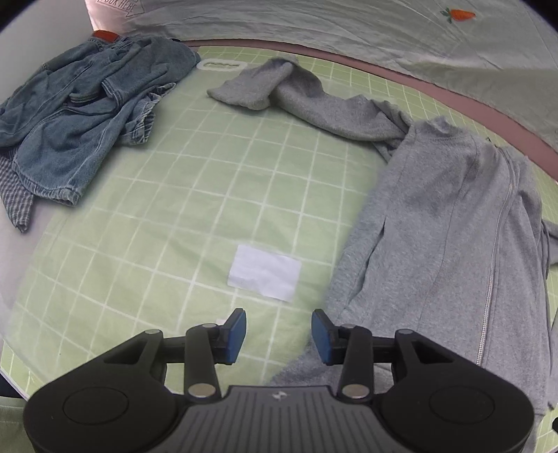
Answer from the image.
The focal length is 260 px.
Q: Would lifting the crumpled denim garment @ (84,114) straight up in the picture leave it on the left side of the image?
A. no B. yes
A: B
Q: If the image were flipped left-to-right, on which side of the white paper slip would the grey zip hoodie be, right or left?
A. right B. left
A: B
Q: To make the white paper slip's bounding box enclose the grey zip hoodie as well, do you extend it on the right or left side?
A. left B. right
A: B
